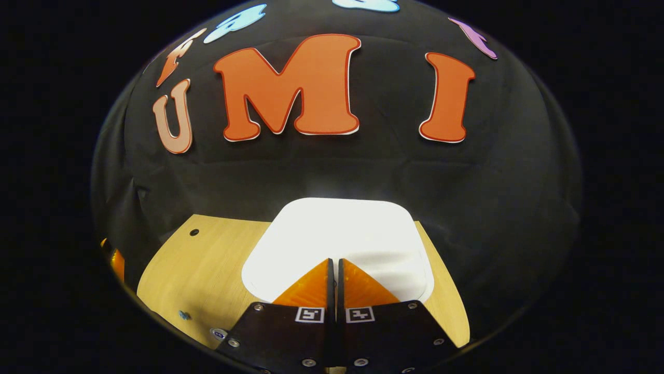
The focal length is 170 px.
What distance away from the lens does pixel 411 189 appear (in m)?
0.459

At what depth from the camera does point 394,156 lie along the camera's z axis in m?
0.394

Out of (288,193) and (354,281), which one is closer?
(354,281)

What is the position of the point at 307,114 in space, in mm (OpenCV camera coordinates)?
(-57, -196, 336)

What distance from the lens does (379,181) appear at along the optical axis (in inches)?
17.55

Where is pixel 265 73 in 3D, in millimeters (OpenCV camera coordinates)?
(-156, -307, 265)

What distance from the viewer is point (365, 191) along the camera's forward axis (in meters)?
0.470

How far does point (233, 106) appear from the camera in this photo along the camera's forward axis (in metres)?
0.316

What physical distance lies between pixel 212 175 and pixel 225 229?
0.253m

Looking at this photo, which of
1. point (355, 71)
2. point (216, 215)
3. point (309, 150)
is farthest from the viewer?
point (216, 215)

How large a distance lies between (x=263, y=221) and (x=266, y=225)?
2.1 cm

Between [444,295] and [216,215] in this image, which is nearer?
[444,295]

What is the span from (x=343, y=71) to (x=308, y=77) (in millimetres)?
76

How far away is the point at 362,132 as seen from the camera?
1.186ft

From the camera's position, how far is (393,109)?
0.317 meters

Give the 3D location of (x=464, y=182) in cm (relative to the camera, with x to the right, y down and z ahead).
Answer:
(42.1, -3.4, 41.3)

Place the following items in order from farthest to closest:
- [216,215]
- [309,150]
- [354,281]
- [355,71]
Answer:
1. [216,215]
2. [309,150]
3. [355,71]
4. [354,281]

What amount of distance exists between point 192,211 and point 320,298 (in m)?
0.850

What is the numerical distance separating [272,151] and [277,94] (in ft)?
0.558

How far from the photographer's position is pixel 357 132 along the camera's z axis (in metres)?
0.362

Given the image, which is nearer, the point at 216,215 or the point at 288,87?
the point at 288,87

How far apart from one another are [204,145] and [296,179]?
33.8 cm

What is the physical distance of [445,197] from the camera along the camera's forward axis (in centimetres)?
45.2
